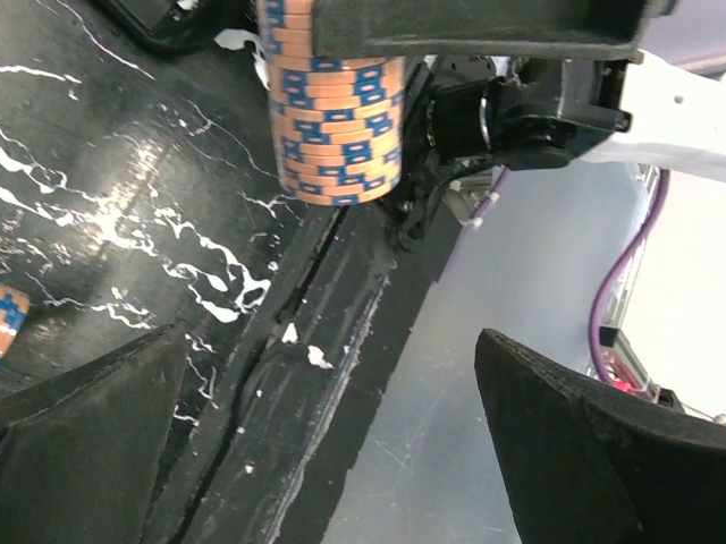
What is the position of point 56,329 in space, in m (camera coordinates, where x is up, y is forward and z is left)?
(-0.029, 0.240, 0.156)

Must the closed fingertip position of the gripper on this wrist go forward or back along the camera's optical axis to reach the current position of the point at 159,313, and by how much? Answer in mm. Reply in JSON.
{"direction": "forward", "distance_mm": 128}

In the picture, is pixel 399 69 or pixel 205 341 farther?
pixel 205 341

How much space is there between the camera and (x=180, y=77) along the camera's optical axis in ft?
0.903

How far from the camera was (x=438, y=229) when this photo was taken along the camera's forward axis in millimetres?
449

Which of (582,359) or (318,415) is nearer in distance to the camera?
(318,415)

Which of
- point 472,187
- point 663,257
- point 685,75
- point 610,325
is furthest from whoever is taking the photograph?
point 663,257

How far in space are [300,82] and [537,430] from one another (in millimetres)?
99

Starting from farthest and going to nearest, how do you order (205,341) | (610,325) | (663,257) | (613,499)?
(663,257), (610,325), (205,341), (613,499)

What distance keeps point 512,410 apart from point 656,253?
2.882 feet

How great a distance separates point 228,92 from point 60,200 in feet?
0.385

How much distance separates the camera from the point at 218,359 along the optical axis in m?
0.306

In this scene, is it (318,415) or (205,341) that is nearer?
(205,341)

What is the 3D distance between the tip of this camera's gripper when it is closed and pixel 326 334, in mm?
225

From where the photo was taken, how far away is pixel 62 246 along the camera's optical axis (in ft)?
0.785

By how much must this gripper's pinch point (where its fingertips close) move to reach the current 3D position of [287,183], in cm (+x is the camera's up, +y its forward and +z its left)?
(4.6, -0.2, 1.3)

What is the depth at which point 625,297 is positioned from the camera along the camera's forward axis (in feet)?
2.569

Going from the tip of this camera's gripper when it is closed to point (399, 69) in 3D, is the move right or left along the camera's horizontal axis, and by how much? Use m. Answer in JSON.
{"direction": "right", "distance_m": 0.020}

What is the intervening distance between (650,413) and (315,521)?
345mm

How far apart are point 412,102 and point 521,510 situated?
355 millimetres

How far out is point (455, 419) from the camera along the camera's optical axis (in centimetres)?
49.5

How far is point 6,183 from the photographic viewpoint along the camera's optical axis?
0.723 ft

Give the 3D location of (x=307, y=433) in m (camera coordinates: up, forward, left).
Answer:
(-0.121, 0.365, 0.042)

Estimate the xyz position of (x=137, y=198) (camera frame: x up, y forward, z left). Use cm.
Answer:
(4.0, 26.4, 12.4)

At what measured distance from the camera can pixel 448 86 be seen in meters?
0.411

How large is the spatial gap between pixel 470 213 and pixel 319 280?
19.1 centimetres

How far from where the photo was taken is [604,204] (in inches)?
28.08
